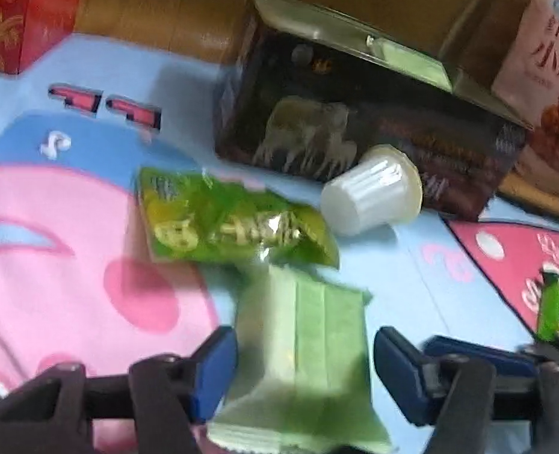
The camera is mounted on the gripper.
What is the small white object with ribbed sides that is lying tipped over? It is a small white plastic cup.
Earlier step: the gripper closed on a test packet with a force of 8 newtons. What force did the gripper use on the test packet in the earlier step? The gripper used a force of 8 newtons.
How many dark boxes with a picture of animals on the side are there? There is one dark box with animals on its side.
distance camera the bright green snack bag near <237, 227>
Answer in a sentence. The z-distance from the camera to the bright green snack bag near <237, 227> is 19.2 centimetres.
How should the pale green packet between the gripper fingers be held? Gently, without crushing it.
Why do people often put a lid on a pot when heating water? A lid keeps the heat in, so the water boils faster.
